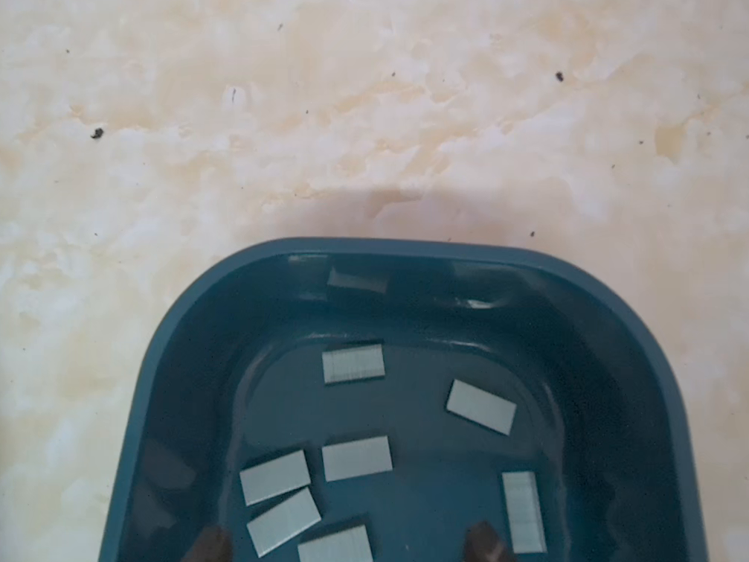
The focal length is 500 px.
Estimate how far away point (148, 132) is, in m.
0.27
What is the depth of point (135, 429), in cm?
15.1
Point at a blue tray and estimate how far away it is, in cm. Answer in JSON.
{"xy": [493, 316], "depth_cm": 19.4}
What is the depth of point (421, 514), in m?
0.19
